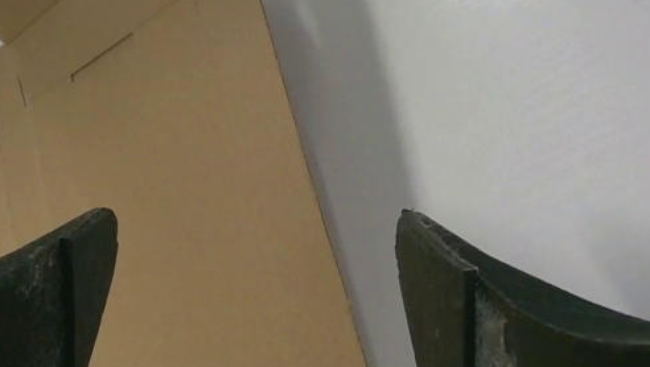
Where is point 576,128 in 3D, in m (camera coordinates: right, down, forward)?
(0.097, -0.022, 0.229)

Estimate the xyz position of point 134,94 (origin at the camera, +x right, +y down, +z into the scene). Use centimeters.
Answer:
(-8.9, -4.1, 25.7)

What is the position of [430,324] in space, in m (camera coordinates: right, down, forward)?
(0.021, 0.028, 0.118)

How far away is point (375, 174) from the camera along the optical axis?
252mm

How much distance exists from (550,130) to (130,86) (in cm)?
18.2

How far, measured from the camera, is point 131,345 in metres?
0.268

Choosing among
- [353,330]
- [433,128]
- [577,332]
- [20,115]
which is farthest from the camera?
[20,115]

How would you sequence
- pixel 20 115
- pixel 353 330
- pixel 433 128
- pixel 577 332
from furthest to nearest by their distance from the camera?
1. pixel 20 115
2. pixel 433 128
3. pixel 353 330
4. pixel 577 332

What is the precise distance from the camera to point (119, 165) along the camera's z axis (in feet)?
0.872

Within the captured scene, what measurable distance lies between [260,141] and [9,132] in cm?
16.2

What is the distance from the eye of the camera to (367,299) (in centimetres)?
24.6

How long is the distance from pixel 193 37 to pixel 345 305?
127 millimetres

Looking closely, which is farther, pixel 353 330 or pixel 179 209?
pixel 179 209

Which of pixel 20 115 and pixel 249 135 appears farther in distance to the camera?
pixel 20 115

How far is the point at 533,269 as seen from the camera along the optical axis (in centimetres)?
22.8

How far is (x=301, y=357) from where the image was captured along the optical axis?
0.230 metres

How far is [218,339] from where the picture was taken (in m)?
0.247

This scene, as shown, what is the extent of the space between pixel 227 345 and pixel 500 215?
12.4 cm

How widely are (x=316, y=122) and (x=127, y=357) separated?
14.2 centimetres

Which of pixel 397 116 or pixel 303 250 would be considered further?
pixel 397 116

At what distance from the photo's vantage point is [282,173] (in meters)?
0.228

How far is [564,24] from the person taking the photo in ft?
0.772
